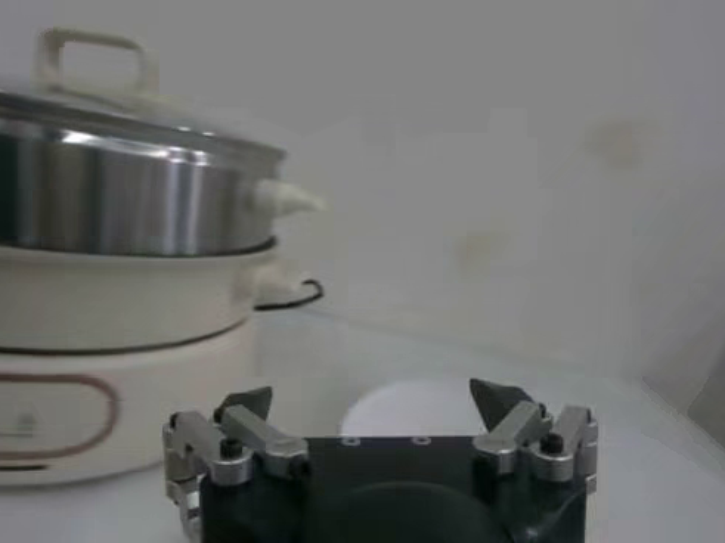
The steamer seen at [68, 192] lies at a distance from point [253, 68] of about 53.3 centimetres.
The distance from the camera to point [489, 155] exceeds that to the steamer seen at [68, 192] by 45.4 centimetres.
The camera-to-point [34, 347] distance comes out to 25.4 centimetres.
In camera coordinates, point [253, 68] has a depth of 70.8 centimetres.
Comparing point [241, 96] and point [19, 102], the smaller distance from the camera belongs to point [19, 102].
